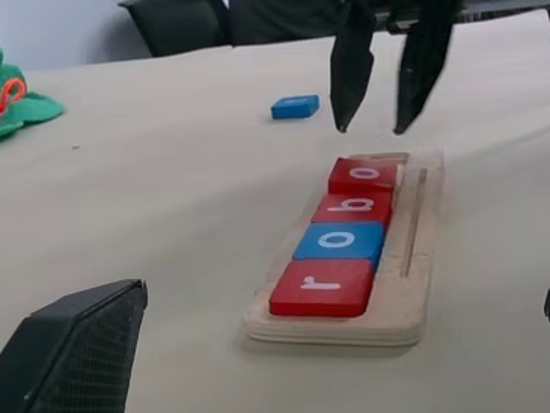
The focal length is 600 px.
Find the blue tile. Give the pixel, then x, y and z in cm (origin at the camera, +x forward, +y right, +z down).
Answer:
(293, 106), at (44.1, 1.4, -7.2)

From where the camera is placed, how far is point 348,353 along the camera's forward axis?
186 millimetres

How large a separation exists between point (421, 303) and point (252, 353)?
0.058 metres

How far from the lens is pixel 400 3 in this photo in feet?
0.939

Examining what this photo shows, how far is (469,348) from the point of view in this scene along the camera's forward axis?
0.178 metres

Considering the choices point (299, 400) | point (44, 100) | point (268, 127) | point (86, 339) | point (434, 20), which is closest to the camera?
point (86, 339)

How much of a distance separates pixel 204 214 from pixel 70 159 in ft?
0.630

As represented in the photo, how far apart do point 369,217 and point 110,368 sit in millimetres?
175

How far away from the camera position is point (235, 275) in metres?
0.246

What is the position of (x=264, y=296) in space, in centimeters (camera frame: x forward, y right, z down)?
(20.9, -0.3, 3.2)

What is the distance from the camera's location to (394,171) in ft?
0.946

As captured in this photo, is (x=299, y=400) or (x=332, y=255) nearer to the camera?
(x=299, y=400)

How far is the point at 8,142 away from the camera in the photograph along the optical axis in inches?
20.73

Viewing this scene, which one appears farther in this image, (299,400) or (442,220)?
(442,220)

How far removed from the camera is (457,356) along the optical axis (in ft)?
0.577

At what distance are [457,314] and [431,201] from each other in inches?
2.94

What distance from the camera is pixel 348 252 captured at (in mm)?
219

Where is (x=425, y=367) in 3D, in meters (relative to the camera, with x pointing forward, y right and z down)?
(0.174, 0.046, 0.049)
